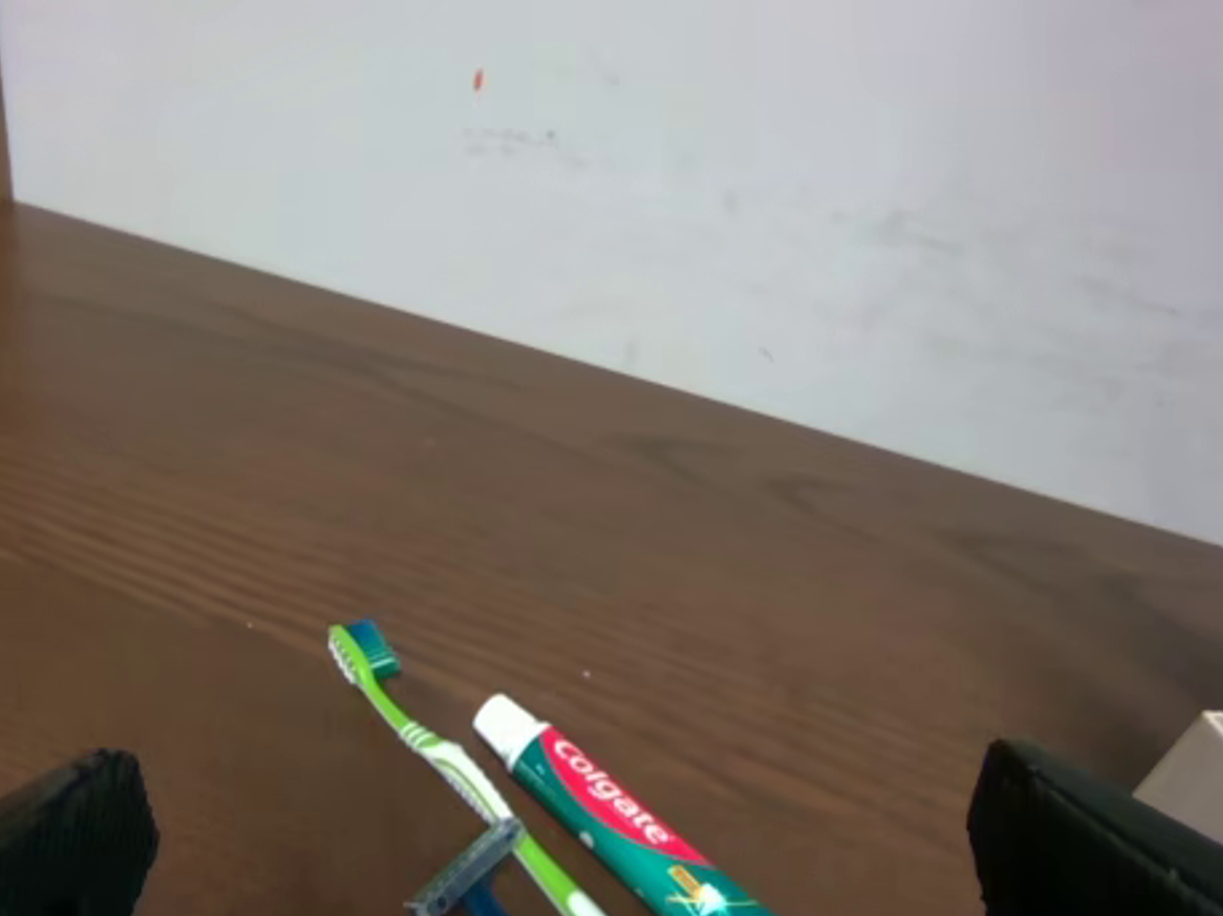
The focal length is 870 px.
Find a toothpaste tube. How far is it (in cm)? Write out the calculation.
Position in the image: (674, 866)
Edges: (617, 871), (661, 820)
Size in the image = √((661 − 617)² + (871 − 820)²) = 67 px
Actual size ≈ 2.1 cm
Depth = focal length × actual size / size in the image = 870 × 2.1 / 67 = 27.3 cm
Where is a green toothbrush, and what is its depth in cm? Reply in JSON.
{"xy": [359, 644], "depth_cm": 33.0}
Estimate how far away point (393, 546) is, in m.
0.405
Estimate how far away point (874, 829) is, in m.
0.319
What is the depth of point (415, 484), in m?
0.453
